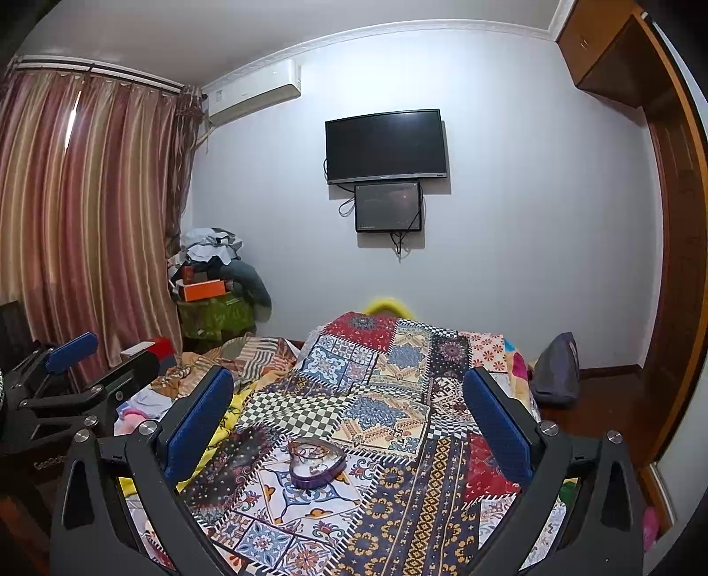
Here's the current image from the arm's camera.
For this image, determine the depth of the spot at (248, 126). Answer: 1.78 metres.
I need to know: is the spot at (308, 342) nearer the camera than the spot at (166, 297) is? Answer yes or no. Answer: Yes.
Can you estimate how far the spot at (308, 342) is from the spot at (435, 501)? Answer: 0.71 metres.
What depth would a depth sensor at the camera report for the spot at (435, 501)? Answer: 0.32 metres.
Which is at less depth: the spot at (310, 89) or the spot at (338, 476)? Answer: The spot at (338, 476).
How far is the spot at (451, 282) from where the picture was taken? Answer: 1.57 metres.
How far is it from the spot at (166, 297) over to the spot at (338, 476)? Answer: 1.86 metres.
